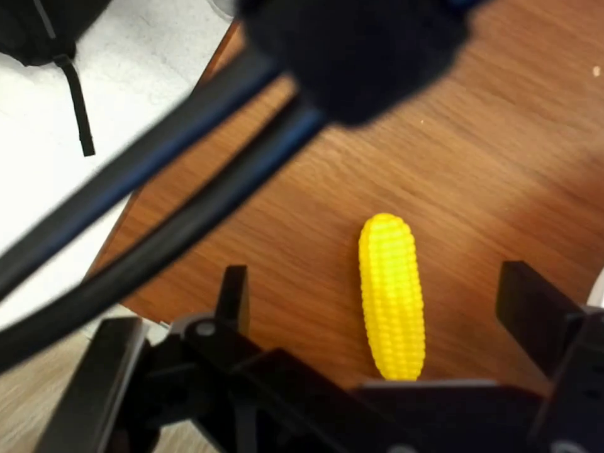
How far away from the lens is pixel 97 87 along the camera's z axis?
1018 mm

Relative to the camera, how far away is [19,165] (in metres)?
1.014

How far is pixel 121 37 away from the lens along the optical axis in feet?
3.367

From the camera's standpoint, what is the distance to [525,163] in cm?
25.8

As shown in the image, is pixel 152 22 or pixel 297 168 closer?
pixel 297 168

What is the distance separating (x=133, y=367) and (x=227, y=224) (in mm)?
154

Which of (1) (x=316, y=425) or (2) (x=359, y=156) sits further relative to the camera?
(2) (x=359, y=156)

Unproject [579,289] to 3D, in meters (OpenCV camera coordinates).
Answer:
(0.153, 0.035, 0.256)

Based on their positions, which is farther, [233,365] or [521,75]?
[521,75]

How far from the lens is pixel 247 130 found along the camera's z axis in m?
0.253

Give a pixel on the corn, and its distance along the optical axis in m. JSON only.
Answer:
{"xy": [392, 296], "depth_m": 0.229}

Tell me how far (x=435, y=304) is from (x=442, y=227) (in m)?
0.043

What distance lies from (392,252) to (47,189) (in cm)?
100.3

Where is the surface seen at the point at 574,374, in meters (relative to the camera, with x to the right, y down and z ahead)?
(0.053, 0.029, 0.090)

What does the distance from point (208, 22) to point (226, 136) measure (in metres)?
0.908

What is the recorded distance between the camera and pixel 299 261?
25.2 cm

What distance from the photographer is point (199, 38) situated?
104.0 cm

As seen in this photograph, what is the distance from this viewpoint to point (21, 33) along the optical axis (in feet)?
2.865
